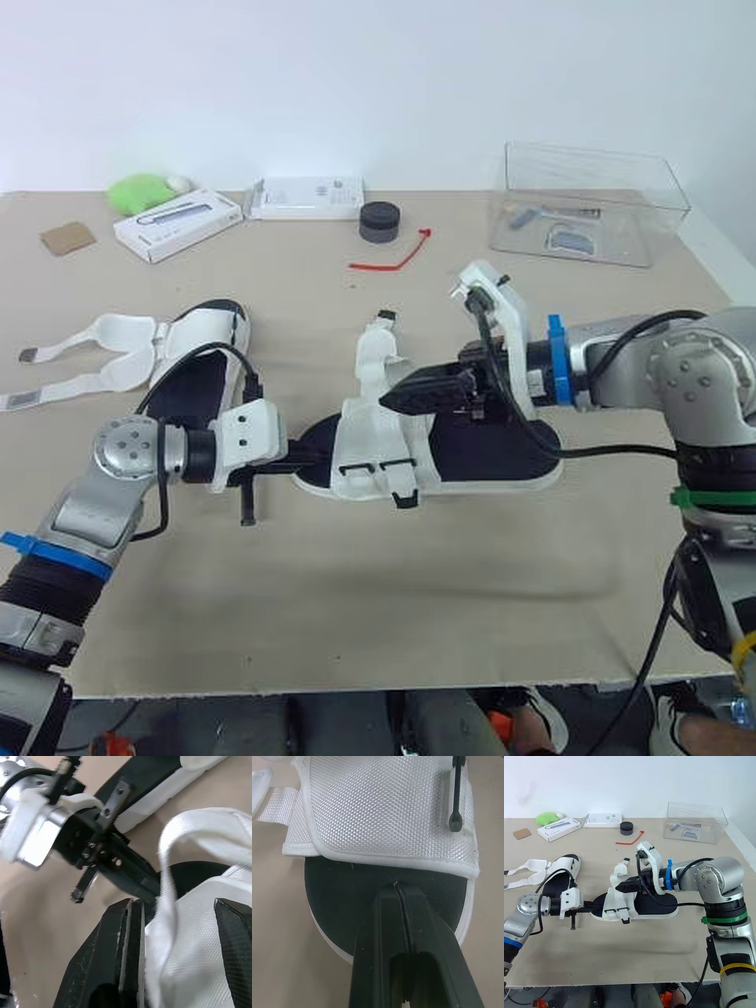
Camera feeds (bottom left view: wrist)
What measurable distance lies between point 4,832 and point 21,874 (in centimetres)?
22.9

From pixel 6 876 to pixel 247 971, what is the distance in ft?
1.271

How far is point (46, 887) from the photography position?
12.99 inches

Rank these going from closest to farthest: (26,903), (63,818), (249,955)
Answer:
(249,955)
(63,818)
(26,903)

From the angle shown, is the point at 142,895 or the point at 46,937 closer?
the point at 142,895

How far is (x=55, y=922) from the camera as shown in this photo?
0.956 feet

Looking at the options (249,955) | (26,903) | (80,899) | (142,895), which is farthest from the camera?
(26,903)

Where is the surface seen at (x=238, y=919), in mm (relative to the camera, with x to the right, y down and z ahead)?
(34, 11, 74)

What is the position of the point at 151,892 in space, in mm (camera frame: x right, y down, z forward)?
(20, 8, 198)

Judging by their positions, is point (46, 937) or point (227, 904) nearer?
point (227, 904)

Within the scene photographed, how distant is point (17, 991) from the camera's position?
0.912 ft

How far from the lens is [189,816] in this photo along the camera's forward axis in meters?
0.090

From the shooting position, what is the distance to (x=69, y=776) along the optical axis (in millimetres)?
164

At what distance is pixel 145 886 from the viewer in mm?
200

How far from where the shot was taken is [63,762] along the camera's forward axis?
162 millimetres

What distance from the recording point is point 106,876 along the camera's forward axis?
0.216 meters

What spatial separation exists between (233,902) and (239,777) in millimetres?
206

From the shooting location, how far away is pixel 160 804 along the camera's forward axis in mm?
277

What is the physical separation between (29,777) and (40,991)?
0.200 m

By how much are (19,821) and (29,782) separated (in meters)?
0.085

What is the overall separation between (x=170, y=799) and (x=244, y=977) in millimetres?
241

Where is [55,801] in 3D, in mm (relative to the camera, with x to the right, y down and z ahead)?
(-44, -51, 166)
